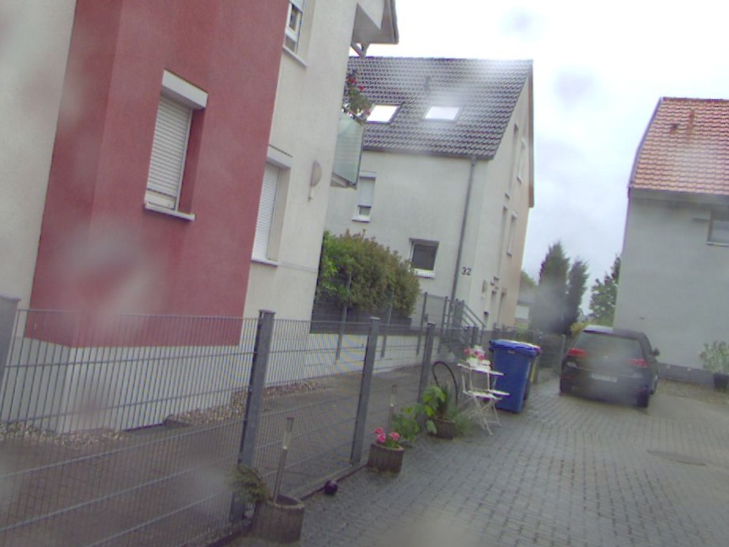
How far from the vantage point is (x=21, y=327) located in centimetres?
689

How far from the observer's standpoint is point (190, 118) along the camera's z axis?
8.44 m

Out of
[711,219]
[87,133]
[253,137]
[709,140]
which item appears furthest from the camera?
[709,140]

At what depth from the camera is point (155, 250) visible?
7883 millimetres

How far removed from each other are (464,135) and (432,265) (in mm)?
4511

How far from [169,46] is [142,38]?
45 centimetres

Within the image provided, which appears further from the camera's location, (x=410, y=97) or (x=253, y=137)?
(x=410, y=97)

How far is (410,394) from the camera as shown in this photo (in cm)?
932

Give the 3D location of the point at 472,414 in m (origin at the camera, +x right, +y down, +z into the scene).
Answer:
(1.22, 1.59, 10.23)

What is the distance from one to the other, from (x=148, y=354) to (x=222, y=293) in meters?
1.54

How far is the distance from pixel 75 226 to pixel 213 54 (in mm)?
2550

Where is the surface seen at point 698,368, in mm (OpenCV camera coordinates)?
(10233, 2837, 28250)

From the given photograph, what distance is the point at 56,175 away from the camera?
6975mm

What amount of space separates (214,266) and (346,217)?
1801 centimetres

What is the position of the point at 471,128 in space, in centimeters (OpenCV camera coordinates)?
(326, -441, 2714)

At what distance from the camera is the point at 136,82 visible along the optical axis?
7.25 m

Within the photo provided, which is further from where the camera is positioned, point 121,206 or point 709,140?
point 709,140

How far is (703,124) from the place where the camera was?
1252 inches

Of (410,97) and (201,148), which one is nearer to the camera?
(201,148)

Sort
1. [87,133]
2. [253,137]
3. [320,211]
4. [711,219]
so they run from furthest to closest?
[711,219] > [320,211] > [253,137] > [87,133]

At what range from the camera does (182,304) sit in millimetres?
8499

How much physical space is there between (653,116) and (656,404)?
52.8 feet

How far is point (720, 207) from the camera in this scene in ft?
93.0
